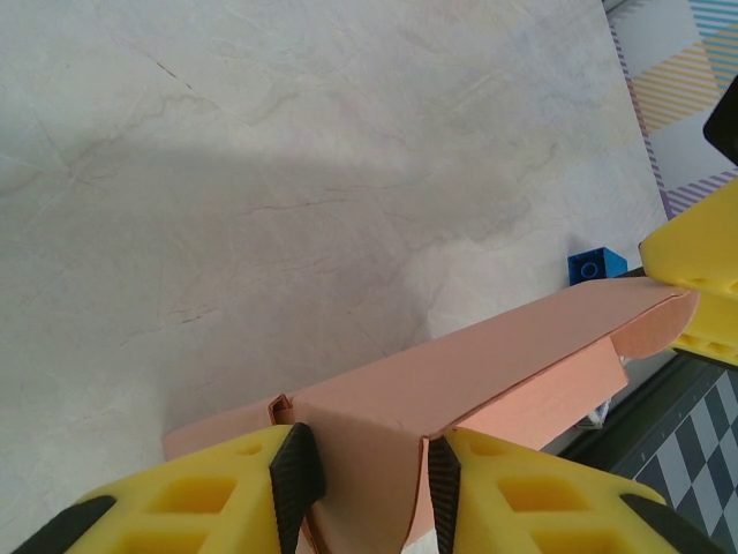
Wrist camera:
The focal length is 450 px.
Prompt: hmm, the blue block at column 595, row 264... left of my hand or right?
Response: Relative to the end effector, the blue block at column 595, row 264 falls on the right.

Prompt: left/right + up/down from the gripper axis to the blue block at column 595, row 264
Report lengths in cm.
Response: Aligning the claw with the blue block at column 595, row 264 in the gripper's frame takes 19.0 cm to the right and 7.9 cm down.

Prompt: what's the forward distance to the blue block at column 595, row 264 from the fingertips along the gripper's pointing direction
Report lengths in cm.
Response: Counting only the direction the gripper points, the blue block at column 595, row 264 is ahead of the jaw tips by 26.6 cm.

